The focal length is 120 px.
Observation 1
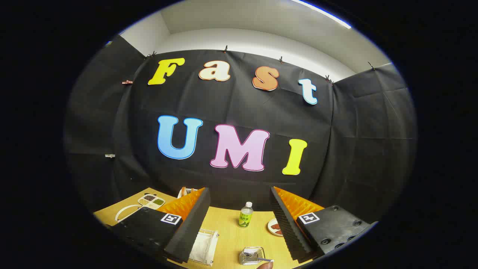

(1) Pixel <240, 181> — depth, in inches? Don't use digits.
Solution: Thirty inches.
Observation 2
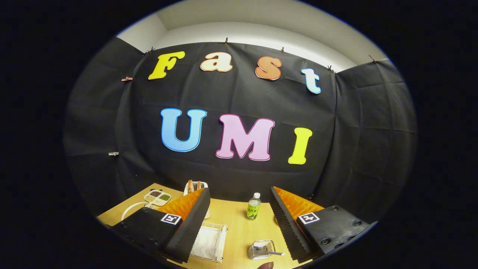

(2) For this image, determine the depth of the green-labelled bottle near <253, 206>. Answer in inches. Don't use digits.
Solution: Nineteen inches.
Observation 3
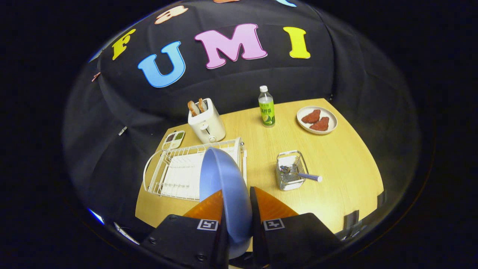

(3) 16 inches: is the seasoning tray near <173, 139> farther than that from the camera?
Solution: Yes.
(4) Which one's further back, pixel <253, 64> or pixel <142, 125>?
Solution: Pixel <142, 125>.
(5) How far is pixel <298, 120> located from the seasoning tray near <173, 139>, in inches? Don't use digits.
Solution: Twenty-eight inches.
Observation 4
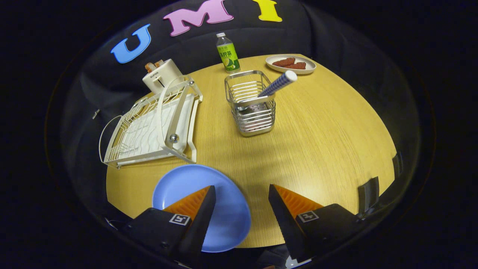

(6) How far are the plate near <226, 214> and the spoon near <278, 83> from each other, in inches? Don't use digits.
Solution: Nine inches.
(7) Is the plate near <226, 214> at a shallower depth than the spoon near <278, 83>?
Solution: No.
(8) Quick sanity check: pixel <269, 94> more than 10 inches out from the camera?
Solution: No.
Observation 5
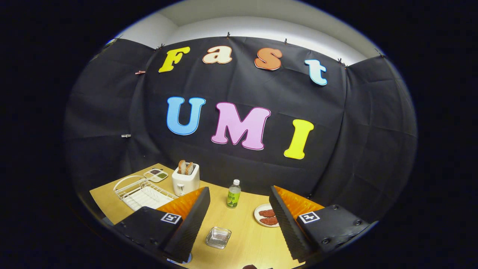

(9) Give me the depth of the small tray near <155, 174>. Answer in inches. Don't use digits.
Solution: Twenty-seven inches.
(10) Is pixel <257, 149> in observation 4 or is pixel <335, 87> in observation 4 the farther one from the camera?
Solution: Pixel <335, 87> in observation 4.
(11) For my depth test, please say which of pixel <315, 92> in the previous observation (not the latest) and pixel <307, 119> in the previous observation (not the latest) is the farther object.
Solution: Pixel <315, 92> in the previous observation (not the latest).
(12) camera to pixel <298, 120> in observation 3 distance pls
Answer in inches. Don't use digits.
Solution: Twenty inches.
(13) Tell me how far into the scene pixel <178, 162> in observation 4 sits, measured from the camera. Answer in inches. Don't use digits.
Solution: Ten inches.
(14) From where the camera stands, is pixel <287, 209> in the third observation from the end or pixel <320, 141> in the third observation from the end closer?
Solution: Pixel <287, 209> in the third observation from the end.
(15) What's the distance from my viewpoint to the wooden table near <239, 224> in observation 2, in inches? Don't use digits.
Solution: Nineteen inches.
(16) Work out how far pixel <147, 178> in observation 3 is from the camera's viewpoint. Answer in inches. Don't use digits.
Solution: Twenty inches.
